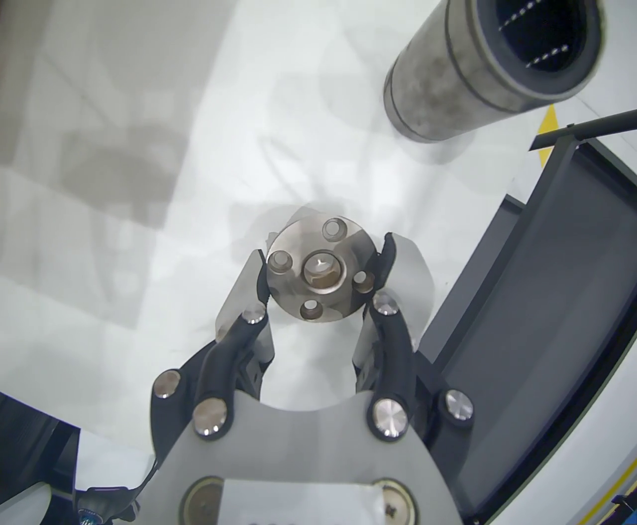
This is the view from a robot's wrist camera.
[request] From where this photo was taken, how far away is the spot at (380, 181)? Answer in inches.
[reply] about 5.2 in
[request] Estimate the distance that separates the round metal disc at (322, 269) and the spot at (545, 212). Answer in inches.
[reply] about 17.7 in
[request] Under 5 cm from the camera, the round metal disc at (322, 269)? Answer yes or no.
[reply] no
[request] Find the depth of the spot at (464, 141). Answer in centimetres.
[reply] about 12.8 cm
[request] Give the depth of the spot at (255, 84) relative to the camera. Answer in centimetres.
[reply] about 11.9 cm
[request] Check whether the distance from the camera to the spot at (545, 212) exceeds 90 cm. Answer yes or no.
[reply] no
